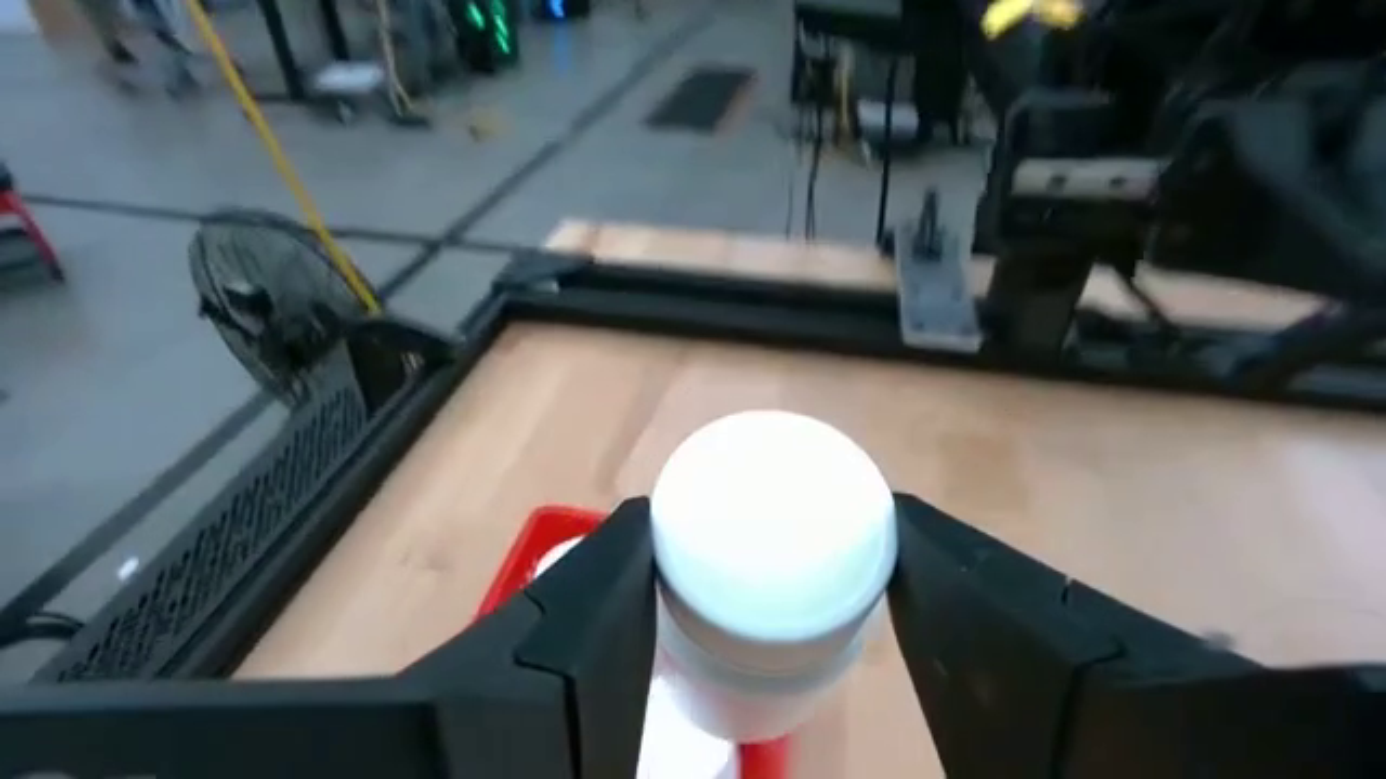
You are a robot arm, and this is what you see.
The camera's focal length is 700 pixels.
**What's the minimum gripper opening that fits around the white pill bottle?**
3.0 centimeters

**How far back from the lens is the white pill bottle?**
9.2 centimeters

